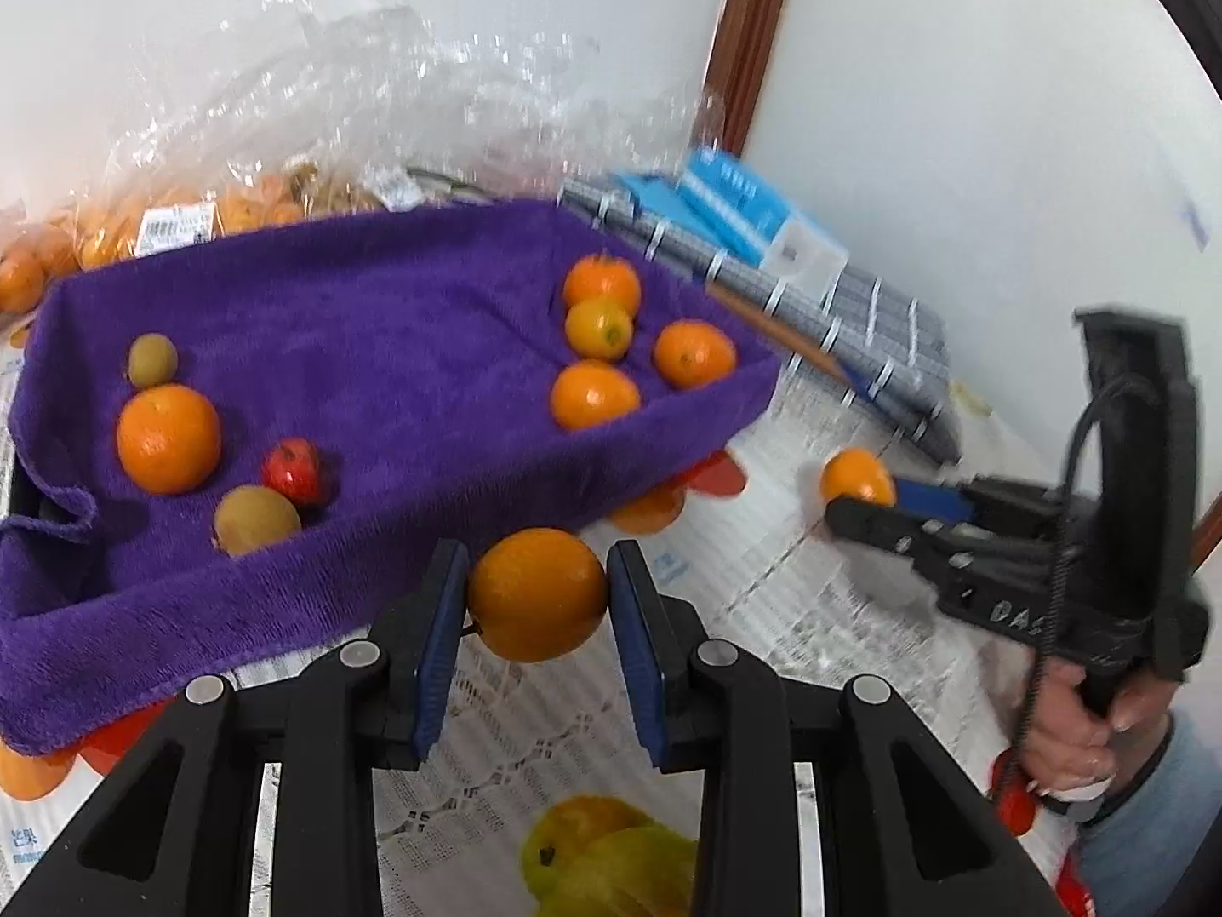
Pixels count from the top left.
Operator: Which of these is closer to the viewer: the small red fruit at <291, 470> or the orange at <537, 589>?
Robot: orange
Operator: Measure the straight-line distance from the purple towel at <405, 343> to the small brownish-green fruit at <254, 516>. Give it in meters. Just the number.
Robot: 0.129
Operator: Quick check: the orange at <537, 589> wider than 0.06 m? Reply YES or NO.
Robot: NO
